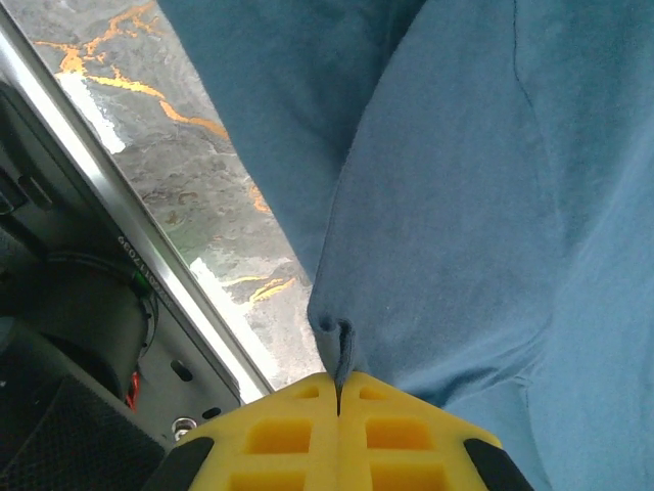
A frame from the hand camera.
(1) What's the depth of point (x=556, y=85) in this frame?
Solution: 17.8cm
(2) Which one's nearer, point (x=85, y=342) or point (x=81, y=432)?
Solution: Point (x=81, y=432)
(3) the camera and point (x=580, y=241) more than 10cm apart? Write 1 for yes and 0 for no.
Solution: 1
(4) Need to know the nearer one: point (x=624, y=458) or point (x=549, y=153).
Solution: Point (x=549, y=153)
